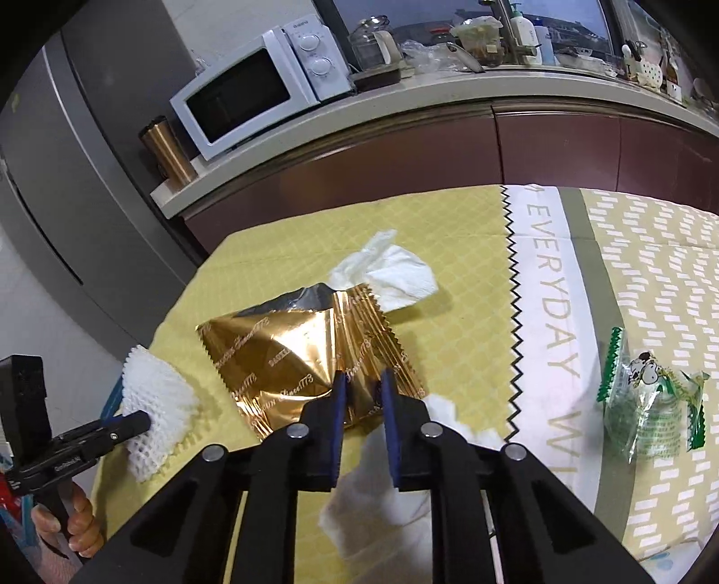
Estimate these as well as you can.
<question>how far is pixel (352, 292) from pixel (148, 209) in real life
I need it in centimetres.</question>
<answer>66.6 cm</answer>
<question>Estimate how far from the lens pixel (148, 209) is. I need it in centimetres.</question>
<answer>48.7 cm</answer>
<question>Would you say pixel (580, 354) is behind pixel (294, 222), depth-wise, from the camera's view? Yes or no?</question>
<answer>No</answer>
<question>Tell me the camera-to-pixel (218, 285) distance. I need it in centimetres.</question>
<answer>27.7 cm</answer>
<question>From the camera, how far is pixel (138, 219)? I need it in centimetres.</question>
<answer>46.0 cm</answer>
